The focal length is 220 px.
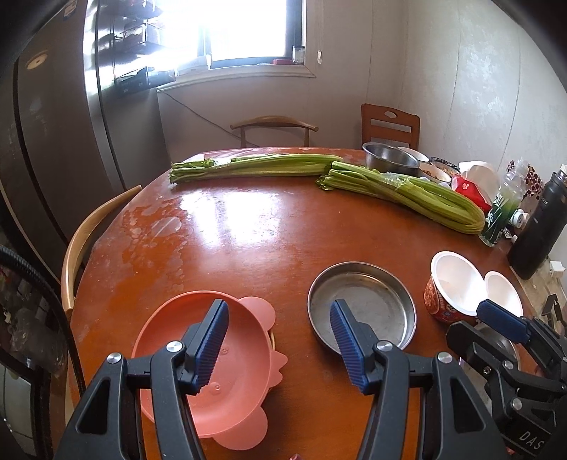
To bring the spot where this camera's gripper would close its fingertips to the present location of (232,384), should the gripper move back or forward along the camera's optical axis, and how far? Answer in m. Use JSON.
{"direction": "forward", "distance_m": 0.043}

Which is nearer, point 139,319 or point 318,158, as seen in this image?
point 139,319

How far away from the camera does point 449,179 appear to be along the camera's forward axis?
1.487 feet

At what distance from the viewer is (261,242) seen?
0.336 metres

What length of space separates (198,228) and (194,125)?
1.052 meters

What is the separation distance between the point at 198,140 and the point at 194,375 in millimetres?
1358

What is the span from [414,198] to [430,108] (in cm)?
103.9

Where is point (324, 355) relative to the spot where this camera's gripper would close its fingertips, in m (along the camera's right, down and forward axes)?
(0.046, 0.083, 0.083)

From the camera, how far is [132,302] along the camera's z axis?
0.807 ft

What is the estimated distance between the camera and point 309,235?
0.350 meters

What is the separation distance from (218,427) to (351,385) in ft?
0.456

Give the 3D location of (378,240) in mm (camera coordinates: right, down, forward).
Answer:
(165, -13, 347)

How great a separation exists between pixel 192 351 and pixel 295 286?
0.213m

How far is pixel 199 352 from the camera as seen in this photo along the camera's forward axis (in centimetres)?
7.4

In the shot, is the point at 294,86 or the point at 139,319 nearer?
the point at 139,319

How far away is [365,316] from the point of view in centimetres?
24.5

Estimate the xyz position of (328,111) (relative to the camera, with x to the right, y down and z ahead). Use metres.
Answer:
(0.288, -0.843, 1.134)

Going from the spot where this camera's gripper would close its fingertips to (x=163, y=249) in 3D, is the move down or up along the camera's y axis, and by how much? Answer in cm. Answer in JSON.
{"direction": "up", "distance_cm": 3.1}

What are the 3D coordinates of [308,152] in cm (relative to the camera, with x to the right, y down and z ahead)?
(8.2, -29.1, 61.8)

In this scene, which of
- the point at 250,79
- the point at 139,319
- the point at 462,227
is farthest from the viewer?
the point at 250,79

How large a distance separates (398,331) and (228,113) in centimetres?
129.6

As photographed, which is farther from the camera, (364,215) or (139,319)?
(364,215)

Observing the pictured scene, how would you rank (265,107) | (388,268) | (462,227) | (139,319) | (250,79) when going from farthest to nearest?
(265,107) → (250,79) → (462,227) → (388,268) → (139,319)

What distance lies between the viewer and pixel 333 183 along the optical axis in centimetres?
45.4

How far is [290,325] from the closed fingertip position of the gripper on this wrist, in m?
0.124

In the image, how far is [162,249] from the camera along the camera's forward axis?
318mm

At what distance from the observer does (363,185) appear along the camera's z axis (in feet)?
1.434
